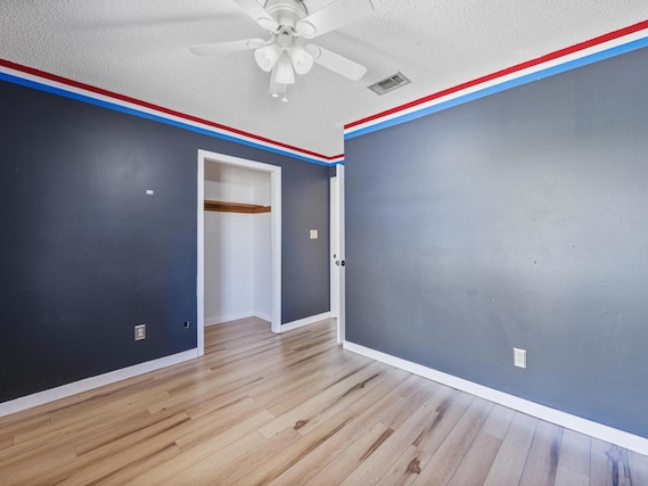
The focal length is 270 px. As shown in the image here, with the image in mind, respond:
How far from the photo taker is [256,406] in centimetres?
210

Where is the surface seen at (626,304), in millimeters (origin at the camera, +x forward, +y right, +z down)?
(1737, 1893, 385)

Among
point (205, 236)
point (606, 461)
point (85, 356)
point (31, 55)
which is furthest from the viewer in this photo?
point (205, 236)

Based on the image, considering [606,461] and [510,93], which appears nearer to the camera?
[606,461]

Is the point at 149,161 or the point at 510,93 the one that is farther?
the point at 149,161

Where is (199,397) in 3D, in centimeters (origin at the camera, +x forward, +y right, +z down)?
(222, -101, 126)

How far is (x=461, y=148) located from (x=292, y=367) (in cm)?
258

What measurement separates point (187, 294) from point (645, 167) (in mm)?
3750

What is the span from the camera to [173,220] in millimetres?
2820

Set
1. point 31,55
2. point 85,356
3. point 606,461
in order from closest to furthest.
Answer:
1. point 606,461
2. point 31,55
3. point 85,356

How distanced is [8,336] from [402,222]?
131 inches

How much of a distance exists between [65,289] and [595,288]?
3.92 meters

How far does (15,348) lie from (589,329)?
408 centimetres

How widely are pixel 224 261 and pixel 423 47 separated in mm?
3776

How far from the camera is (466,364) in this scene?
2.33 meters

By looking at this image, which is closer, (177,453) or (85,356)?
(177,453)

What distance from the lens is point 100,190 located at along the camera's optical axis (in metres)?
2.39

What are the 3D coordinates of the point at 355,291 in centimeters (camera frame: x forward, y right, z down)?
(314, 36, 56)

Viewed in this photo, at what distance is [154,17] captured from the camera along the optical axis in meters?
1.59

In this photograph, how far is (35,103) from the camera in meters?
2.11

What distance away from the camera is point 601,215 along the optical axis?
1810mm

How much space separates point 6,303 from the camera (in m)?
1.99

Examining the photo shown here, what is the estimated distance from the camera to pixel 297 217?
397 centimetres
